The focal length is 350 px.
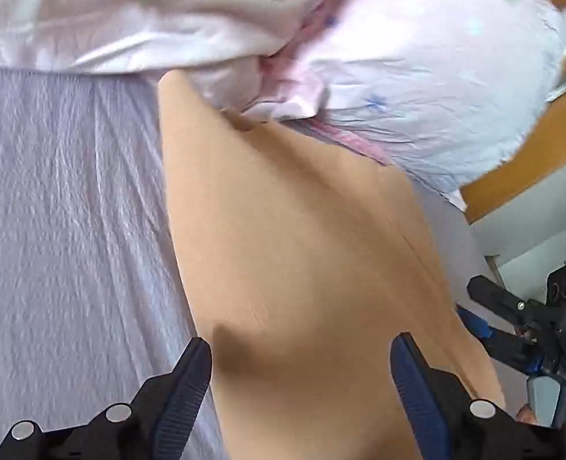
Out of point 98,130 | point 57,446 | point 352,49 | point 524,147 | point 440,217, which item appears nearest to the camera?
point 57,446

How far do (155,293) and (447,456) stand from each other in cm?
12.0

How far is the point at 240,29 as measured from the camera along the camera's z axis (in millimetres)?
200

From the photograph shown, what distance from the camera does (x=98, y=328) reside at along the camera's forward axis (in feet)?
0.374

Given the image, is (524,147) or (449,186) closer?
(449,186)

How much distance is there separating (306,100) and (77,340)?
9.85 inches

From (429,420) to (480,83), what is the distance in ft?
1.146

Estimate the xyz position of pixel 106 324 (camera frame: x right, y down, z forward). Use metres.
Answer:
(-0.066, 0.034, 0.117)

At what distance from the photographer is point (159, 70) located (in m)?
0.194

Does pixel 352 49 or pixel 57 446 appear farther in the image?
pixel 352 49

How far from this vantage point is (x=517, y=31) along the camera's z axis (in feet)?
0.889

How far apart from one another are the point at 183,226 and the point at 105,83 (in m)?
0.111

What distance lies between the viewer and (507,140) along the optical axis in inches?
16.10

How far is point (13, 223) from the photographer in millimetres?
110

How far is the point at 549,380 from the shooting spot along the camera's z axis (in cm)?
19.2

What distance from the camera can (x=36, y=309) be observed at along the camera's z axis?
101 millimetres

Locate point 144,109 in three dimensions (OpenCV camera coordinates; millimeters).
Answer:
(-85, -75, 198)
